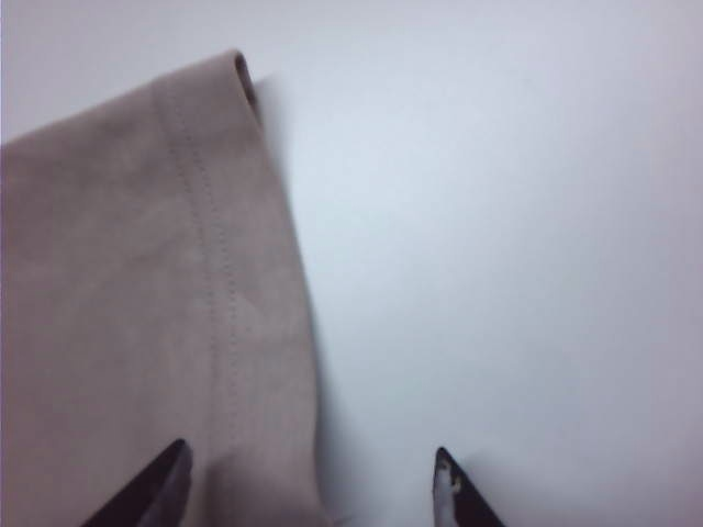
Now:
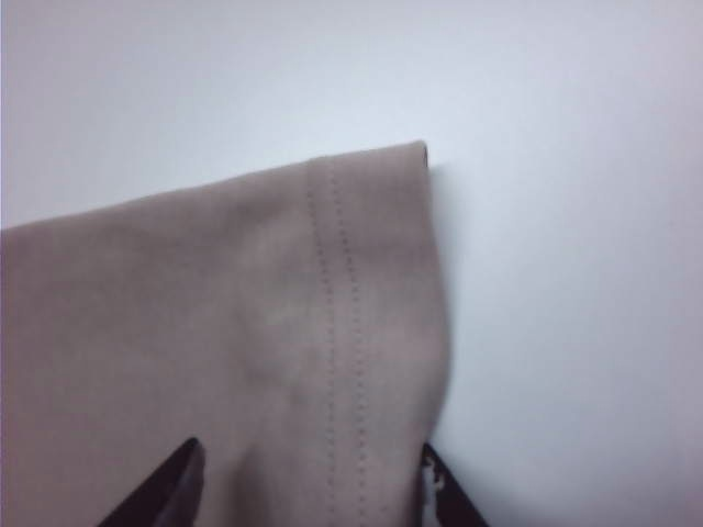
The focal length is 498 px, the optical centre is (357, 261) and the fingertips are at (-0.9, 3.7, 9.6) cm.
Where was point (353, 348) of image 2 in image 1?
[217, 240]
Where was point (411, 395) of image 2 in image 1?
[277, 288]
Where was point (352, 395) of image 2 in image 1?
[228, 295]
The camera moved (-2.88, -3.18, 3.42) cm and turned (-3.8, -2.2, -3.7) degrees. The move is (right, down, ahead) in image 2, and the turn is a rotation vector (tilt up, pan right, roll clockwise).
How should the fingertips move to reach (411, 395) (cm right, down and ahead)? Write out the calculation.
Match in image 1: (277, 288)
Lens distortion: small
Without the rotation = (277, 288) rotated by (3.8, 2.2, 3.7) degrees = (296, 250)
Parallax in y = 250 - 395 = -145 px
Pixels from centre = 250 - 261 = -11 px
Depth = (focal length * move down - pixels from centre * move ahead) / parallax = (498 * (-3.18) - (-11) * 3.42) / (-145) = (-1583.64 - (-37.62)) / (-145) = -1546.02 / (-145) = 10.7 cm
Right of the camera = (x - centre x) * depth / focal length = (411 - 357) * 10.7 / 498 = 1.2 cm
Down from the camera = (y - centre y) * depth / focal length = (395 - 261) * 10.7 / 498 = 2.9 cm
From the fingertips = (right, down, depth) - fingertips = (1.2, 2.9, 10.7) - (-0.9, 3.7, 9.6) = (2.1, -0.8, 1.1) cm
Would the fingertips close on that exact spot? maybe
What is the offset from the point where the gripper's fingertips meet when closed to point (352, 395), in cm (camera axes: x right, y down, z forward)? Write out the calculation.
Match in image 1: (228, 295)
Lens distortion: small
Without the rotation = (228, 295) rotated by (3.8, 2.2, 3.7) degrees = (248, 254)
Parallax in y = 254 - 395 = -141 px
Pixels from centre = 254 - 261 = -7 px
Depth = (focal length * move down - pixels from centre * move ahead) / parallax = (498 * (-3.18) - (-7) * 3.42) / (-141) = (-1583.64 - (-23.94)) / (-141) = -1559.7 / (-141) = 11.1 cm
Right of the camera = (x - centre x) * depth / focal length = (352 - 357) * 11.1 / 498 = -0.1 cm
Down from the camera = (y - centre y) * depth / focal length = (395 - 261) * 11.1 / 498 = 3.0 cm
From the fingertips = (right, down, depth) - fingertips = (-0.1, 3.0, 11.1) - (-0.9, 3.7, 9.6) = (0.8, -0.7, 1.5) cm
Would the fingertips close on that exact spot? no
